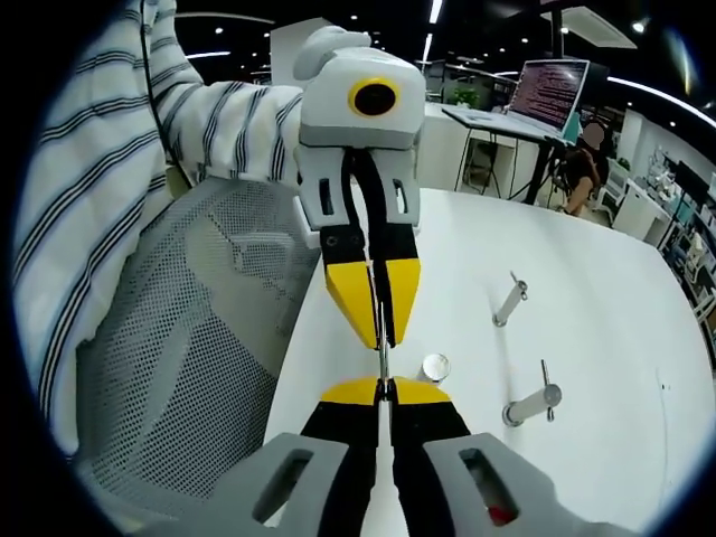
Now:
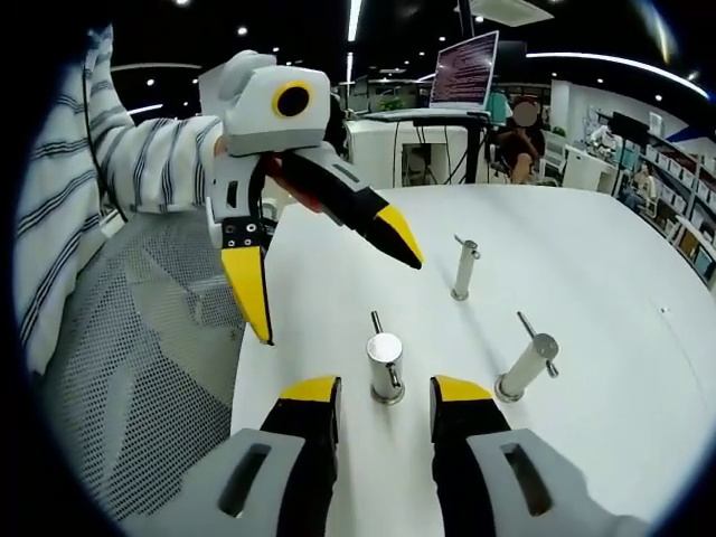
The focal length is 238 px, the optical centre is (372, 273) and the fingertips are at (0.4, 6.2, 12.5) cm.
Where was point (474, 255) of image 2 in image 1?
[523, 296]
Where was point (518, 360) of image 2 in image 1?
[528, 397]
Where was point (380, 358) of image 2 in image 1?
[431, 377]
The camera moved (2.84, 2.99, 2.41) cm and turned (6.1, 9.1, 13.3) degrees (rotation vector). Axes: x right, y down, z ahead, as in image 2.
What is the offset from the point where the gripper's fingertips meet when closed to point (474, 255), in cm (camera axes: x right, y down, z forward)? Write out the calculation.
In image 1: (523, 296)
Lens distortion: significant, but it mostly cancels in the depth
Without the rotation = (523, 296) rotated by (-6.1, -9.1, -13.3) degrees = (480, 290)
Parallax in y = 290 − 255 = 35 px
Pixels from centre = 290 − 273 = 17 px
Depth = (focal length × move down − pixels from centre × move ahead) ÷ parallax = (238 × 2.99 − 17 × 2.41) ÷ 35 = (711.62 − 40.97) ÷ 35 = 670.65 ÷ 35 = 19.2 cm
Right of the camera ≈ 8.8 cm
Down from the camera ≈ -1.6 cm
From the fingertips = (right, down, depth) − fingertips = (8.8, -1.6, 19.2) − (0.4, 6.2, 12.5) = (8.4, -7.8, 6.7) cm
Would the fingertips close on that exact spot? no
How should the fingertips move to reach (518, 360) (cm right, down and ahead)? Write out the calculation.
In image 1: (528, 397)
Lens distortion: too large to triangulate
Depth by eye ≈ 13.3 cm
Right of the camera ≈ 10.0 cm
Down from the camera ≈ 6.0 cm
From the fingertips = (right, down, depth) − fingertips = (10.0, 6.0, 13.3) − (0.4, 6.2, 12.5) = (9.6, -0.2, 0.8) cm
Would the fingertips close on that exact spot? no
